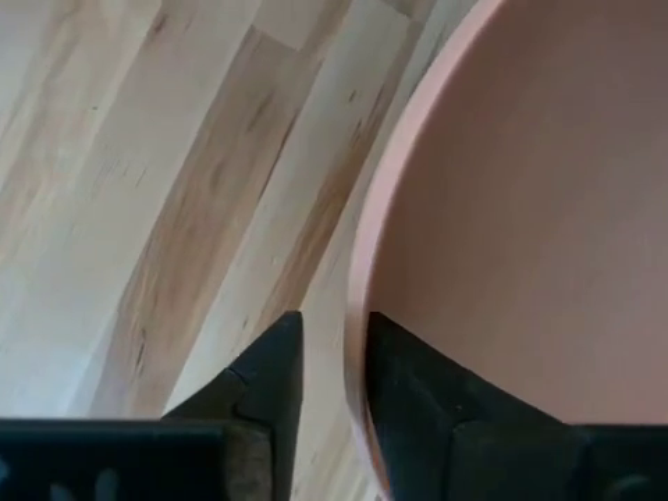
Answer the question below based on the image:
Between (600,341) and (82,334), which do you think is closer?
(600,341)

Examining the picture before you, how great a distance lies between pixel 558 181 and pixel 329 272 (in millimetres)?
134

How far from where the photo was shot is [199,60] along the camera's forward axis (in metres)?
0.231

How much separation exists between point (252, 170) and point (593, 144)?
15.7cm

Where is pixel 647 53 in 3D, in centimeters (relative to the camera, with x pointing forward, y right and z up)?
(13.3, 8.7, 5.5)

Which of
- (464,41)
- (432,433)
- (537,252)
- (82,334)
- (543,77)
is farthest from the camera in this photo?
(82,334)

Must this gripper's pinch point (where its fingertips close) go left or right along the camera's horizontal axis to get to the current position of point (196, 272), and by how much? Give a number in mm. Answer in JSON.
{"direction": "left", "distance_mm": 74}

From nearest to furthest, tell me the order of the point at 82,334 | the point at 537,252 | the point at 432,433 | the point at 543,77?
1. the point at 432,433
2. the point at 543,77
3. the point at 537,252
4. the point at 82,334

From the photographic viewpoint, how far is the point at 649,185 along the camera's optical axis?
6.08 inches

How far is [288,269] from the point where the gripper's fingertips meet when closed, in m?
0.140

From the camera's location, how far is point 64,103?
213 millimetres

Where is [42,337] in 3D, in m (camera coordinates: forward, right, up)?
(0.212, -0.145, -0.043)

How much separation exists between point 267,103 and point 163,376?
15.5 cm

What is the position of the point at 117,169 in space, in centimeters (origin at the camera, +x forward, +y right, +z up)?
(22.1, -11.0, 4.1)

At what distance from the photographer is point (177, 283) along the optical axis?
23.0 centimetres

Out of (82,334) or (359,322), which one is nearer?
(359,322)

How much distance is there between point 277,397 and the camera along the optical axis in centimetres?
6.4

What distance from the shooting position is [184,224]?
0.756ft

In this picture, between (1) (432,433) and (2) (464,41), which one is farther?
(2) (464,41)

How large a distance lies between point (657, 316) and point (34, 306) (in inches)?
10.52

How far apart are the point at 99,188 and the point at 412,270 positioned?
17.0 centimetres

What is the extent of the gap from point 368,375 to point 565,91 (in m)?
0.099

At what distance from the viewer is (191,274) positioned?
232mm

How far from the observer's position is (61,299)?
0.214 meters

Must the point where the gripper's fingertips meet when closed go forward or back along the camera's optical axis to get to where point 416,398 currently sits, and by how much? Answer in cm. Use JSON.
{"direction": "back", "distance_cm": 3.9}

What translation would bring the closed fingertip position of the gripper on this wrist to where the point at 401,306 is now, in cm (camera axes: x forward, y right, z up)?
(2.1, 1.8, 0.4)

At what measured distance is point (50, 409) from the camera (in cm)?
21.3
